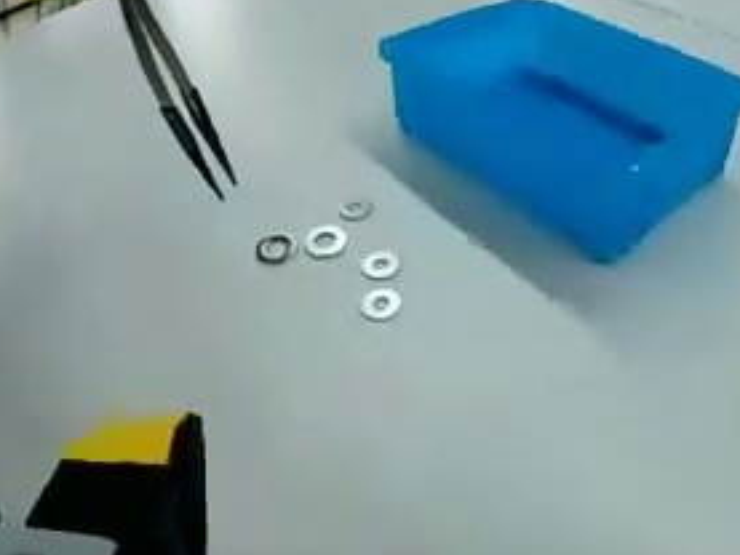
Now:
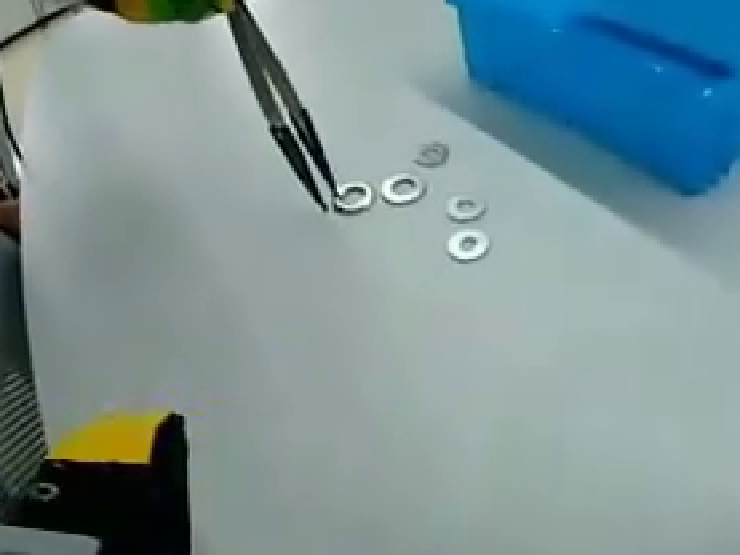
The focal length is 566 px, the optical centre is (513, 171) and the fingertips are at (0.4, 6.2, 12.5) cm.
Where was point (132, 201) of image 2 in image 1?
[73, 224]
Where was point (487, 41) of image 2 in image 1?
[417, 97]
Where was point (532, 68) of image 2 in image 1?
[459, 129]
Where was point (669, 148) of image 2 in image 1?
[585, 216]
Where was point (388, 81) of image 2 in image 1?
[322, 128]
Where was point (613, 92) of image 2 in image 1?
[532, 159]
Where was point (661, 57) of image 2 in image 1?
[592, 118]
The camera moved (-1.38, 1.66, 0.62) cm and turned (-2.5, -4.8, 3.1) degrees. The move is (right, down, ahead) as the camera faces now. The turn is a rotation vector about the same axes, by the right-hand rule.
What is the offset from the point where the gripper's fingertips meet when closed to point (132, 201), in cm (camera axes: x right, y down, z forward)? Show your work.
Match in image 1: (73, 224)
Lens distortion: too large to triangulate
Depth ≈ 24.9 cm
Right of the camera ≈ -20.1 cm
Down from the camera ≈ 1.6 cm
Offset = (right, down, depth) − fingertips = (-20.1, 1.6, 24.9) − (0.4, 6.2, 12.5) = (-20.5, -4.6, 12.4) cm
Between the fingers? no
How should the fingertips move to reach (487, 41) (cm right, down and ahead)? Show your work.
Match in image 1: (417, 97)
Lens distortion: small
Corrected for the turn = (417, 97) rotated by (2.5, 4.8, -3.1) degrees = (460, 77)
Disparity in y = 77 − 41 = 36 px
Pixels from centre = 77 − 171 = -94 px
Depth = (focal length × move down − pixels from centre × move ahead) ÷ disparity = (566 × 1.66 − (-94) × 0.62) ÷ 36 = (939.56 − (-58.28)) ÷ 36 = 997.84 ÷ 36 = 27.7 cm
Right of the camera = (x − centre x) × depth ÷ focal length = (487 − 513) × 27.7 ÷ 566 = -1.3 cm
Down from the camera = (y − centre y) × depth ÷ focal length = (41 − 171) × 27.7 ÷ 566 = -6.4 cm
Offset = (right, down, depth) − fingertips = (-1.3, -6.4, 27.7) − (0.4, 6.2, 12.5) = (-1.7, -12.6, 15.2) cm
Between the fingers? no
